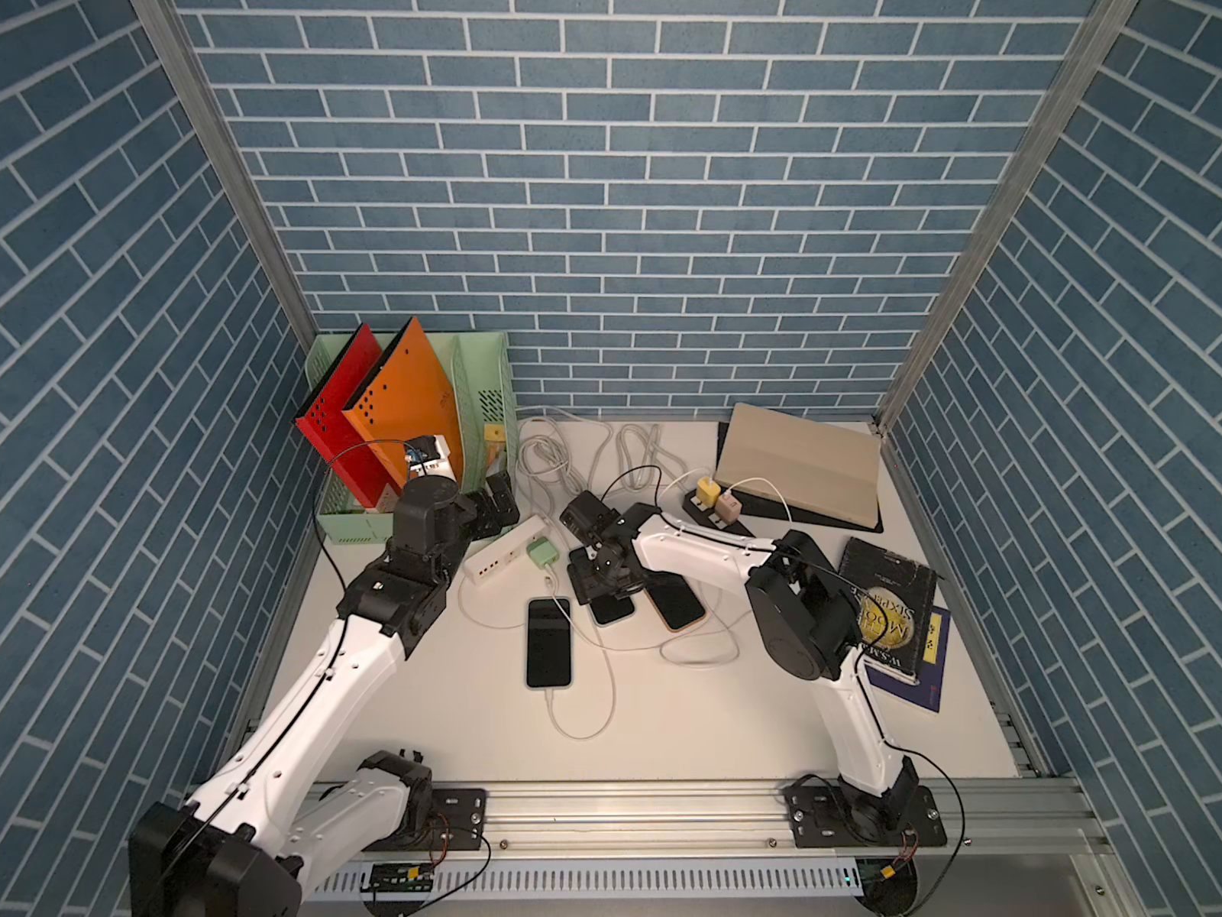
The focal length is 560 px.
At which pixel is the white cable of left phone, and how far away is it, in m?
(606, 653), 0.905 m
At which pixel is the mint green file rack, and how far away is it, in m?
(326, 350), 1.003 m
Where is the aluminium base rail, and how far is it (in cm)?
(528, 822), 76.5 cm
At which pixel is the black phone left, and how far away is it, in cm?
(548, 628), 91.6 cm
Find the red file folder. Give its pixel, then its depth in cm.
(322, 416), 84.2 cm
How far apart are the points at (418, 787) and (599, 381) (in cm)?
80.9
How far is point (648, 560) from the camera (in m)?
0.700
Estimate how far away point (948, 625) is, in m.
0.924
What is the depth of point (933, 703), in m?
0.845
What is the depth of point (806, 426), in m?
1.247
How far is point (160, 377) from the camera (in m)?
0.726
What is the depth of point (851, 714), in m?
0.601
